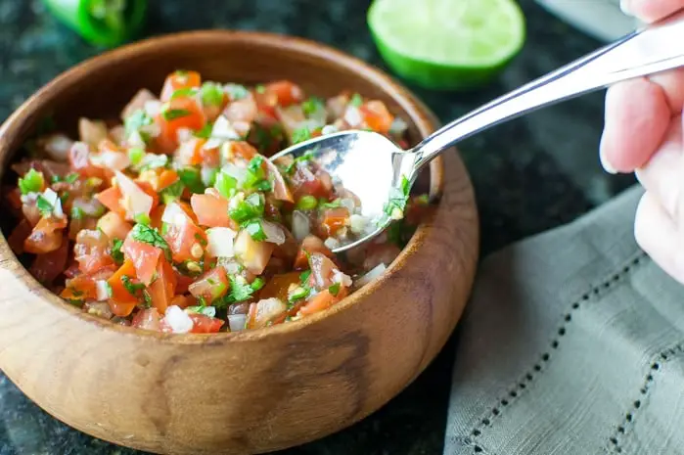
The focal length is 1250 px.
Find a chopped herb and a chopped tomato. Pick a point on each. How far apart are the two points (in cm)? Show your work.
Chopped herb: at (397, 201), depth ≈ 34.4 cm
Chopped tomato: at (162, 286), depth ≈ 32.9 cm
Difference in the image plane ≈ 6.6 cm
Depth difference = 34.4 - 32.9 = 1.5 cm
Total distance = sqrt(difference in the image plane^2 + depth difference^2) = sqrt(6.6^2 + 1.5^2) = 6.8 cm
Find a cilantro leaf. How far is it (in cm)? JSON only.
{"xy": [151, 238], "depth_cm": 33.4}
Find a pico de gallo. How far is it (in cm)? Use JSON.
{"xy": [200, 208], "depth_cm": 34.1}
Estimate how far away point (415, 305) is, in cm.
32.3
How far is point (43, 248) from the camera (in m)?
0.343
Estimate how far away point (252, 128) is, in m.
0.374
